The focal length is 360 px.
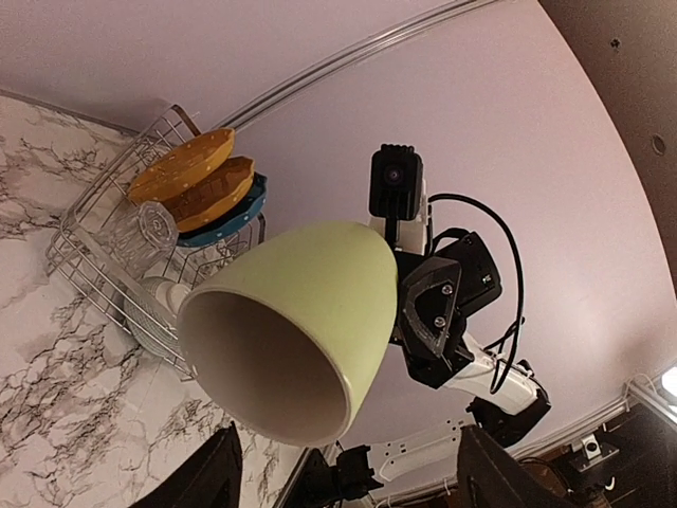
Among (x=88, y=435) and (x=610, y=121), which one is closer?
(x=88, y=435)

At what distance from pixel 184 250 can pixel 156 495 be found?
0.604m

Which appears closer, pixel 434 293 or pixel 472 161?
pixel 434 293

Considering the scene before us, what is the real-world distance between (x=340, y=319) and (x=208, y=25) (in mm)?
560

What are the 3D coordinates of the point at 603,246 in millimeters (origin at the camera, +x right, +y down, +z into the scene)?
(565, -32, 642)

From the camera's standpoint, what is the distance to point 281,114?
0.775 metres

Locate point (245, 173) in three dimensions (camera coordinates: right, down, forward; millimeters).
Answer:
(-150, -133, 516)

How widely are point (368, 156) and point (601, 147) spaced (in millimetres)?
534

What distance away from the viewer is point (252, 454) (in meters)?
0.505

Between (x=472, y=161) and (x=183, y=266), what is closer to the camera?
(x=183, y=266)

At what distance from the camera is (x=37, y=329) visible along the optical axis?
0.887ft

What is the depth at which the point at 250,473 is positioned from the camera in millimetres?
472

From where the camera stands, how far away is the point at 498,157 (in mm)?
683

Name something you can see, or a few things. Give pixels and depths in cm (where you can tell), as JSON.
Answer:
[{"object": "blue plate", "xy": [235, 225], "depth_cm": 50.2}, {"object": "clear glass", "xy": [148, 228]}, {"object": "rack", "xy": [104, 188], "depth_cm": 45.3}]

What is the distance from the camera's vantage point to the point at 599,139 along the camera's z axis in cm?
62.8

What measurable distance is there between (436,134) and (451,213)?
0.557 ft

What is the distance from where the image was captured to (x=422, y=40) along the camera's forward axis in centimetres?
69.7

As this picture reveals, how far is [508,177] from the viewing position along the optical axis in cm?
68.2
